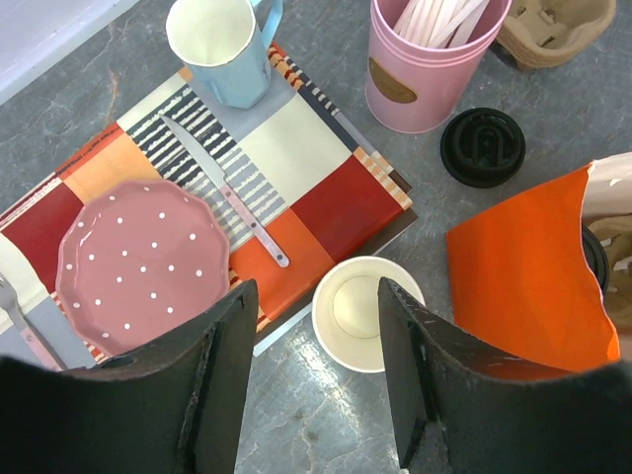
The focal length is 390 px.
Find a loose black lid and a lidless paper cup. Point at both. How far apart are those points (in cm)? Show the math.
Loose black lid: at (483, 147), depth ~ 40.9 cm
Lidless paper cup: at (360, 311), depth ~ 38.3 cm
Offset in the image plane ~ 21.4 cm
Depth offset = 40.9 - 38.3 = 2.6 cm
Distance = sqrt(offset in the image plane**2 + depth offset**2) = sqrt(21.4**2 + 2.6**2) = 21.6 cm
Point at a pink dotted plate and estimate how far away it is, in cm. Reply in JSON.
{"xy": [143, 261], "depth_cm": 42.9}
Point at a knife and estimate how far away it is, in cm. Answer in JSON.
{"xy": [222, 189], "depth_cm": 43.5}
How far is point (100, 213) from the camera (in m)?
0.435
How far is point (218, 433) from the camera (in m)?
0.094
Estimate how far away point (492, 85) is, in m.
0.435
